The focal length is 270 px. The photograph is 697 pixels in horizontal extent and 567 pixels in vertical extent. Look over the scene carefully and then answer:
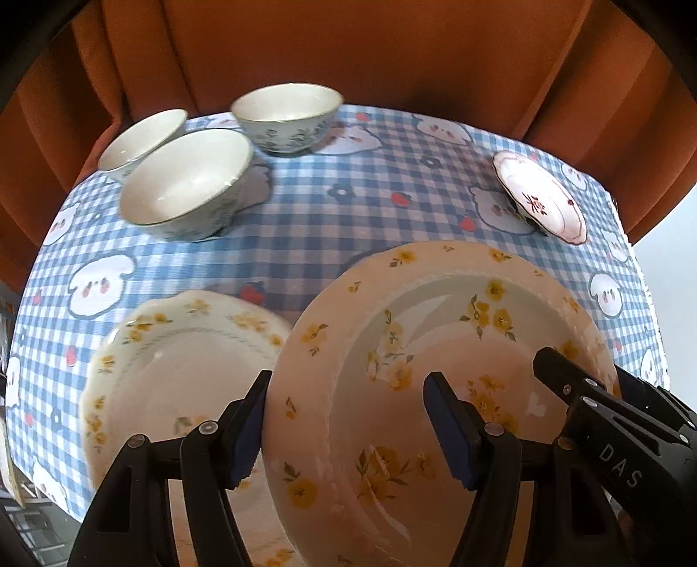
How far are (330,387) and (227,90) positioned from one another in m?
0.452

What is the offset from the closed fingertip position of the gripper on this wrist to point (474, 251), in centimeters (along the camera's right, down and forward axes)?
(6.6, -6.4, 0.1)

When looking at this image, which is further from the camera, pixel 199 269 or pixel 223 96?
pixel 223 96

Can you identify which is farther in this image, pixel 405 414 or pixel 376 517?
pixel 405 414

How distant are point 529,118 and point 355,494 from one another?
0.570 meters

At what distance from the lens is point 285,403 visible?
0.090 metres

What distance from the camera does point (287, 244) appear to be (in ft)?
0.741

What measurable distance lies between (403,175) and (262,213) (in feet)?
0.547

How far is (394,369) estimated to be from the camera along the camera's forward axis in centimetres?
12.1

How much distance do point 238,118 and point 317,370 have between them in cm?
25.5

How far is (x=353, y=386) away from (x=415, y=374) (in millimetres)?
36

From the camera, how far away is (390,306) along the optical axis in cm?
11.5

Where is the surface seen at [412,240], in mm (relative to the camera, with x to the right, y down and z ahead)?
(58, -61, 244)

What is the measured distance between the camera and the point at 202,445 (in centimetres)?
6.1

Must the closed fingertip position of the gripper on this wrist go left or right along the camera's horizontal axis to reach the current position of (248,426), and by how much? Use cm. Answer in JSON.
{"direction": "left", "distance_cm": 3.3}

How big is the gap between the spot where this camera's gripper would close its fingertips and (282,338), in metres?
0.051

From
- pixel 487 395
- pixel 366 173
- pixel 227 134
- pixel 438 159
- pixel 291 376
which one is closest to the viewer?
pixel 291 376

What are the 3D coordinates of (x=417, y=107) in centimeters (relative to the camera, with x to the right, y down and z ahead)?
(10.9, -32.6, 34.6)

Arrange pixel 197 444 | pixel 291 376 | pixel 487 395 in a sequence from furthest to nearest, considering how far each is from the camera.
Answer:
pixel 487 395, pixel 291 376, pixel 197 444

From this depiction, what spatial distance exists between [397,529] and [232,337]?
0.150m

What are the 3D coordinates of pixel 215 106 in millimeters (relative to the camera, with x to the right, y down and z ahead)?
(-224, -325, 308)

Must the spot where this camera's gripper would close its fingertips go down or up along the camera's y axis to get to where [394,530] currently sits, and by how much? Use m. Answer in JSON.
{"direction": "down", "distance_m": 0.053}

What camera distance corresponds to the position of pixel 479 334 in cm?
13.2

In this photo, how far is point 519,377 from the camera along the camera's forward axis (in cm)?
12.4

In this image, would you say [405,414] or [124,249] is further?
[124,249]

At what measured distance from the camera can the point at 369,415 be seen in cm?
10.7

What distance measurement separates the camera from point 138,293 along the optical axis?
18.9 cm
